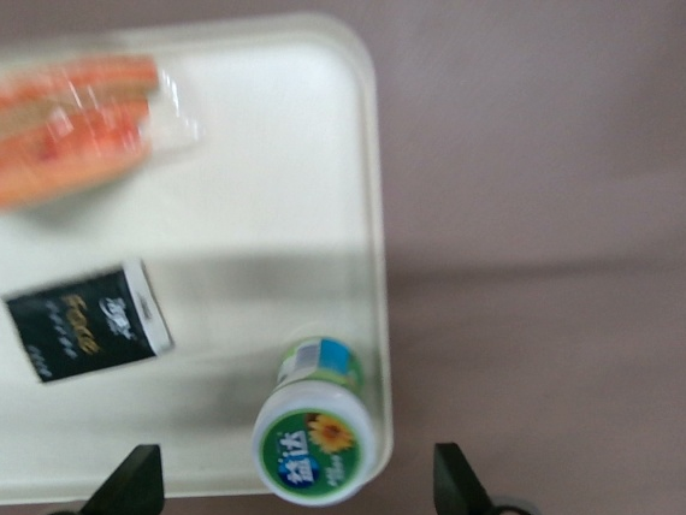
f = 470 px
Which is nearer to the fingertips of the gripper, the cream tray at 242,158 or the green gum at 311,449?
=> the green gum
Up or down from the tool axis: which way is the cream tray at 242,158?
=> up
